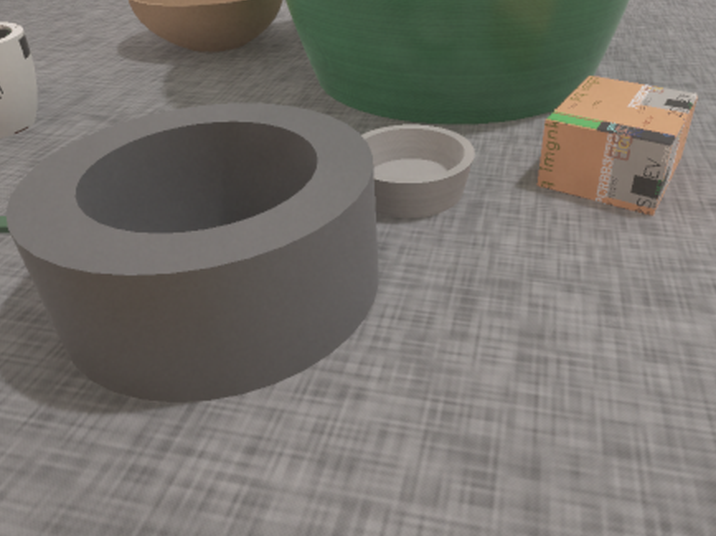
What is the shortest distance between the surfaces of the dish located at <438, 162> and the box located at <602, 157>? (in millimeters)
Roughly 30mm.
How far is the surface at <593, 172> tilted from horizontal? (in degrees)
Roughly 90 deg.
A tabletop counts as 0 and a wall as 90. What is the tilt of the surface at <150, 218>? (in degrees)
Roughly 90 deg.
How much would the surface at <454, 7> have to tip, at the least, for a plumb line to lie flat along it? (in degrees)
Roughly 12 deg.
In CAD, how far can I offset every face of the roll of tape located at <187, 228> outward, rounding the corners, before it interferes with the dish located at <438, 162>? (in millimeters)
Roughly 11mm.
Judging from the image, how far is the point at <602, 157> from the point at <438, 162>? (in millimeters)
Roughly 77mm.
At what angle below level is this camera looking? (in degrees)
Roughly 37 deg.
